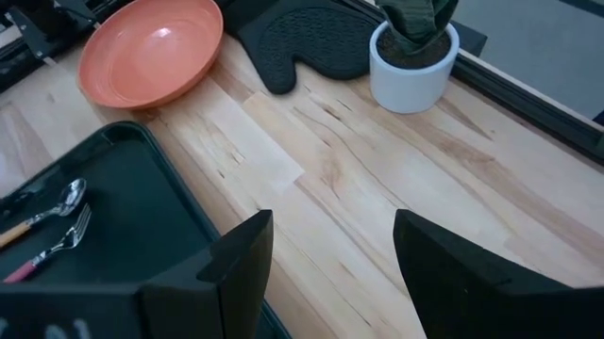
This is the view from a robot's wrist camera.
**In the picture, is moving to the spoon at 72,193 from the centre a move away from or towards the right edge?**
Away from

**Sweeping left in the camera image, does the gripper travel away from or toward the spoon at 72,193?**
Toward

